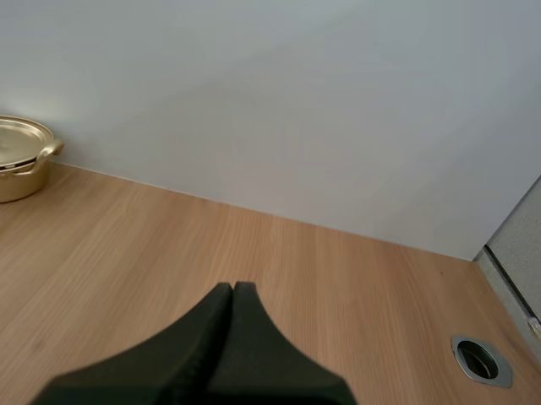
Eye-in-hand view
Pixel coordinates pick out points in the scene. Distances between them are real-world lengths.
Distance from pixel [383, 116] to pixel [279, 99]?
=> From pixel [279, 99] to pixel [383, 116] it is 162mm.
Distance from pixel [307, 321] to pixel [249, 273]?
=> From pixel [249, 273] to pixel [307, 321] it is 109mm.
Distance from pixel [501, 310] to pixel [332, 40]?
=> From pixel [332, 40] to pixel [501, 310] it is 520mm.
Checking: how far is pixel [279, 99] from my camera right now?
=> The distance from the camera to pixel [279, 99] comes out to 500mm.
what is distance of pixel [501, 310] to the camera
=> Measured from the camera, pixel [501, 310] is 550mm away.
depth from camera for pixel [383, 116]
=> Pixel [383, 116] is at a depth of 502mm.
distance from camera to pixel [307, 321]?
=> From the lens, pixel [307, 321] is about 448mm away.
